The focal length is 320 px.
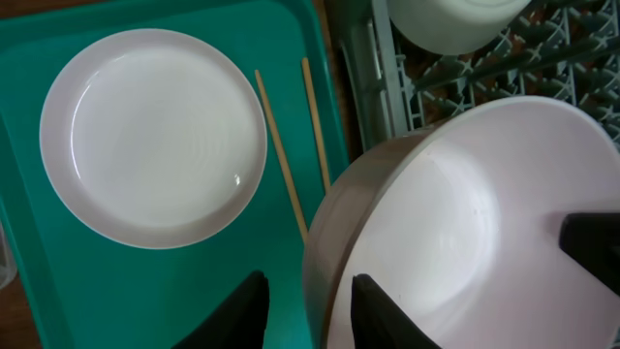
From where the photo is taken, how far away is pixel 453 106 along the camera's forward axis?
0.927ft

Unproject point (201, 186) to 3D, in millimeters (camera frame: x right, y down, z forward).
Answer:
(-101, 10, 290)

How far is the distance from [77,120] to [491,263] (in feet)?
1.070

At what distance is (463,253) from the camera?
0.425 feet

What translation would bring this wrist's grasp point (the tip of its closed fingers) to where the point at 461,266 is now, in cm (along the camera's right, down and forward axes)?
(6.4, 0.4, 3.5)

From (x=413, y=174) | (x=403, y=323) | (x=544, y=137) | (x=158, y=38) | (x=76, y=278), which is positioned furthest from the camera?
(x=76, y=278)

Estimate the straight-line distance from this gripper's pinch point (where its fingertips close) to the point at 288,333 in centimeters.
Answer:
25.3

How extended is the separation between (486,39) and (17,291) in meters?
0.459

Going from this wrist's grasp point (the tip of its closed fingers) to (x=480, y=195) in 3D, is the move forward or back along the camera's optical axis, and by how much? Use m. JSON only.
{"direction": "forward", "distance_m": 0.029}

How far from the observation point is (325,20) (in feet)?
0.949

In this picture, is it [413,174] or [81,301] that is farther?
[81,301]

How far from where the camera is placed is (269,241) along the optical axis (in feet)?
0.999

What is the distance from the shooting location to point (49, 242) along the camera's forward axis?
28.8 cm

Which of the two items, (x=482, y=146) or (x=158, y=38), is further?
(x=158, y=38)

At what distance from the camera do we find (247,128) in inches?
11.30

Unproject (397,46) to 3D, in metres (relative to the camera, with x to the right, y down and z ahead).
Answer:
(0.077, -0.115, 0.280)

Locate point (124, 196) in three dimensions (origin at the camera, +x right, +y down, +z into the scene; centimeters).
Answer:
(-17.0, 1.9, 28.5)

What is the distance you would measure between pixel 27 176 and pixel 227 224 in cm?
18.5

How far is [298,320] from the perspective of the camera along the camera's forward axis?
1.029 ft

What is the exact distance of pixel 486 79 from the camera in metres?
0.295

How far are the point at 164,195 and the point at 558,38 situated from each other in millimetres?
387

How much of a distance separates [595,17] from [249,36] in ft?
1.062

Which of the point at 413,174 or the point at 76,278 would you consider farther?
the point at 76,278

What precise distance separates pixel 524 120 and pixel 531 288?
73 mm

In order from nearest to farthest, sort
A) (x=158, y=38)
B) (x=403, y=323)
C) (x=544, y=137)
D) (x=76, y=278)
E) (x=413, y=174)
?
(x=403, y=323)
(x=544, y=137)
(x=413, y=174)
(x=158, y=38)
(x=76, y=278)

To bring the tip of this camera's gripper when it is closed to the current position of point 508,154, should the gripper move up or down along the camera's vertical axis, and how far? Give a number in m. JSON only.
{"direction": "up", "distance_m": 0.041}

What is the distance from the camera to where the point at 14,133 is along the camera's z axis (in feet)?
0.905
